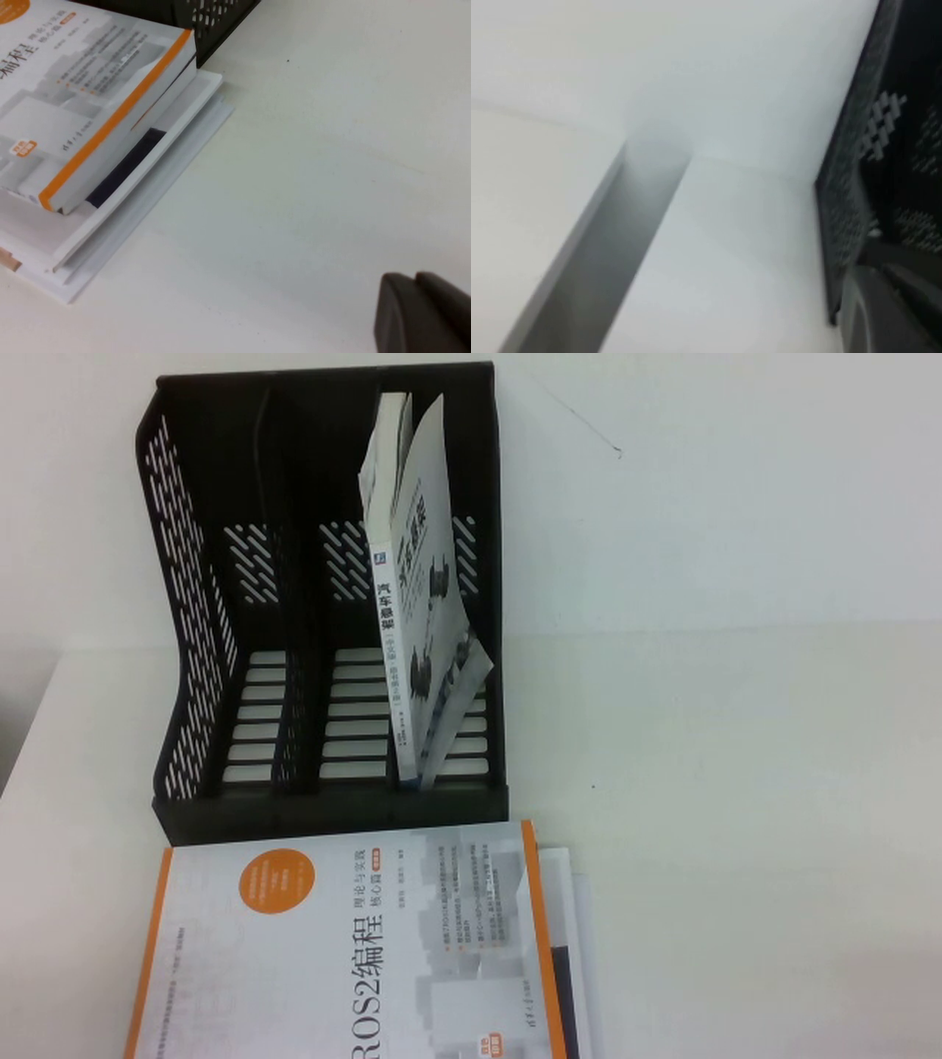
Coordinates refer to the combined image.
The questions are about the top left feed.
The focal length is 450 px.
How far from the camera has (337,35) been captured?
464 mm

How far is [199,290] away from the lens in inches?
11.15

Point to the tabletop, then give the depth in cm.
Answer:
[331, 146], 36.2 cm

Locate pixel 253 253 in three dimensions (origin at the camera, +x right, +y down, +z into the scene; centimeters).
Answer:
(1.3, 4.5, 29.9)

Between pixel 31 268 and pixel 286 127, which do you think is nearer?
pixel 31 268

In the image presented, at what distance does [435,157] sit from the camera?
0.353 metres

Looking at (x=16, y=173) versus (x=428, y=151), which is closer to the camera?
(x=16, y=173)

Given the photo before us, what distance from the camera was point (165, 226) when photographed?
31.4 centimetres

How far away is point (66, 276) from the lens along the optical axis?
0.931 feet

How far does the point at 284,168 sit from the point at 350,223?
67mm

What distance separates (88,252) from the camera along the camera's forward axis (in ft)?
0.976

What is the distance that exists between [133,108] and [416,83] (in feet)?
0.847

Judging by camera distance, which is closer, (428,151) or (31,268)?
(31,268)

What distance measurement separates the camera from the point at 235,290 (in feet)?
0.928

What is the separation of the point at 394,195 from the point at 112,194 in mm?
203

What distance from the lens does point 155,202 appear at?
0.328 m

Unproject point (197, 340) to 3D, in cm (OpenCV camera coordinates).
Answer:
(-2.2, 9.0, 26.3)

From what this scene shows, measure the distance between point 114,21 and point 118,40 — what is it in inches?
1.08
